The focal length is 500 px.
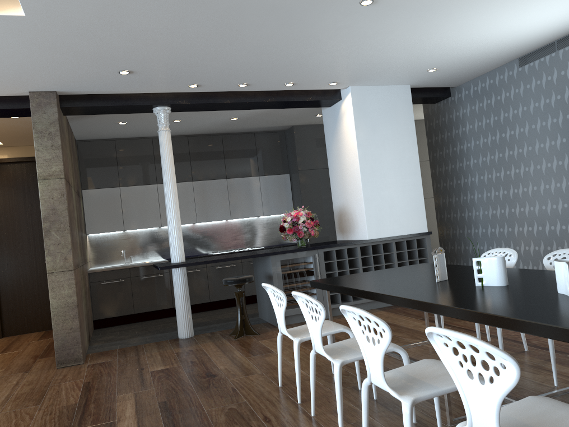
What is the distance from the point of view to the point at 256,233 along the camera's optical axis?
9244 millimetres

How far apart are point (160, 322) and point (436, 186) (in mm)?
4847

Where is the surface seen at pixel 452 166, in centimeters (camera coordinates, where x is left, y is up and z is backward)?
(-257, 73, -762)

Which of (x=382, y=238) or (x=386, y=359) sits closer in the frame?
(x=386, y=359)

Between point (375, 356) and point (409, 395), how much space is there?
0.71 ft

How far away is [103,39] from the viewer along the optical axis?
4.25 m

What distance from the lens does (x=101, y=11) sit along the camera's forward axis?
374cm

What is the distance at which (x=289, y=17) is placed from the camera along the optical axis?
4.23 meters

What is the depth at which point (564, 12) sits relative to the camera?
15.8 feet

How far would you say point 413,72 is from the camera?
6300mm

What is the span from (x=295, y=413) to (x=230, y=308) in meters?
4.97

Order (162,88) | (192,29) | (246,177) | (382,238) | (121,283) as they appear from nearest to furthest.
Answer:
(192,29) → (162,88) → (382,238) → (121,283) → (246,177)

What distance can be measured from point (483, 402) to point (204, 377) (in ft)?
10.3

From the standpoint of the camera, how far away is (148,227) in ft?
27.2

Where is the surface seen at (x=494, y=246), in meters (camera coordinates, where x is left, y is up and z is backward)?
(-2.93, -0.46, -6.93)

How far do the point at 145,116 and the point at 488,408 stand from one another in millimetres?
6299

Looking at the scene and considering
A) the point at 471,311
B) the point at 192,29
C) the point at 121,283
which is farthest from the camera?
the point at 121,283

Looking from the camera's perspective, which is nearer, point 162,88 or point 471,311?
point 471,311

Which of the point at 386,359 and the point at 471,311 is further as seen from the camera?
the point at 386,359

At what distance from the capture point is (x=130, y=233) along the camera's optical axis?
854 centimetres

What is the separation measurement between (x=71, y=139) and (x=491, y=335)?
6.00 meters

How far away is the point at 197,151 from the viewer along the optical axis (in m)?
8.62

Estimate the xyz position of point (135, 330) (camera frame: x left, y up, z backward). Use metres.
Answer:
(2.12, -1.67, -7.06)
